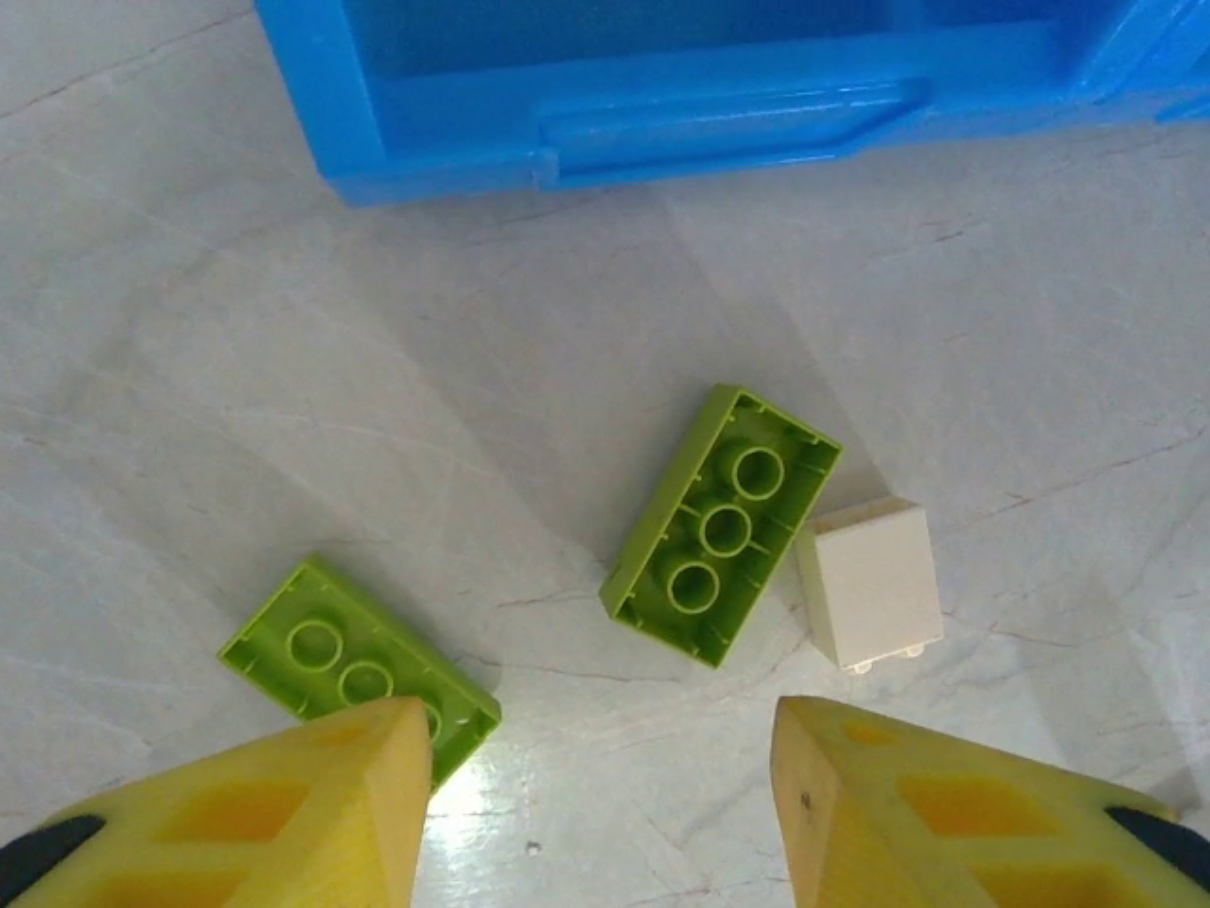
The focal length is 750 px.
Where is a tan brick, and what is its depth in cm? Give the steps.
Pixel: (870, 583)
Endpoints: (854, 508), (886, 659)
Size in pixels = sqrt((886 - 854)^2 + (659 - 508)^2) = 154 px
True size ≈ 4.2 cm
Distance = focal length * true size / size in pixels = 750 * 4.2 / 154 = 20.5 cm
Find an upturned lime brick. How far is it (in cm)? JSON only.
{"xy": [723, 526], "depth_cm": 18.7}
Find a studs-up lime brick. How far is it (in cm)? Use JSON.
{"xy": [350, 663], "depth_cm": 18.0}
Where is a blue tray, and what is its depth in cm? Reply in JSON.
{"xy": [624, 133], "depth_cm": 14.0}
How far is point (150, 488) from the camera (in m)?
0.179
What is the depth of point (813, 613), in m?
0.204
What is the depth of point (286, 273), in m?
0.177
